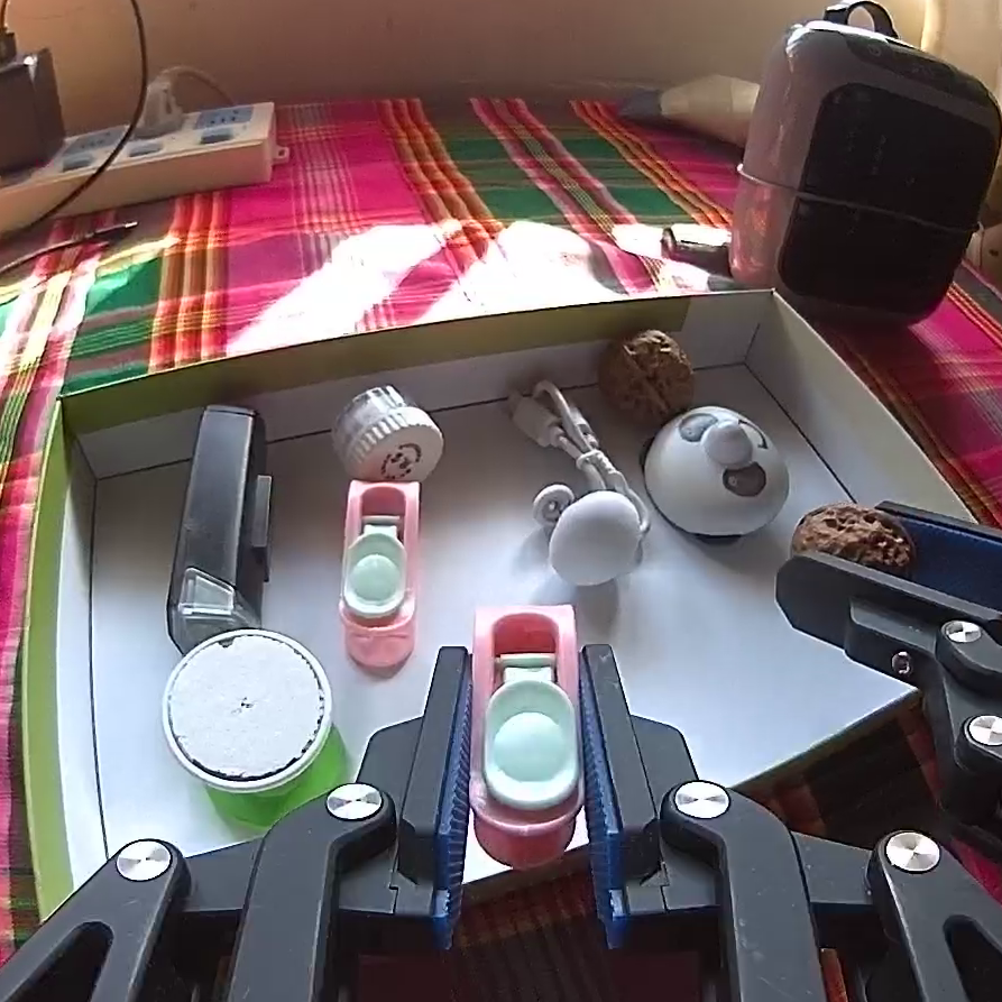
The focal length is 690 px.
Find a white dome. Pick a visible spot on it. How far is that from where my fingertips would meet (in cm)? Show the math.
Where the fingertips would meet: pixel (520, 672), depth ≈ 13.1 cm
White dome: pixel (710, 486), depth ≈ 19.1 cm
Ahead = object depth - fingertip depth = 19.1 - 13.1 = 6.0 cm
Right of the fingertips ≈ 5.4 cm
Down from the fingertips ≈ -3.6 cm
Total distance = √(ahead² + right² + down²) = √(6.0² + 5.4² + (-3.6)²) = 8.8 cm
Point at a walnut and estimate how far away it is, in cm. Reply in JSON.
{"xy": [851, 535], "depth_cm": 13.9}
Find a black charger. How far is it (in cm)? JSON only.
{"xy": [20, 116], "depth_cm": 26.1}
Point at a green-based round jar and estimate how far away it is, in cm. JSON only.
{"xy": [249, 726], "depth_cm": 11.5}
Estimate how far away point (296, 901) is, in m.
0.06
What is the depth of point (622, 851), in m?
0.07
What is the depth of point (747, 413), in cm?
23.7
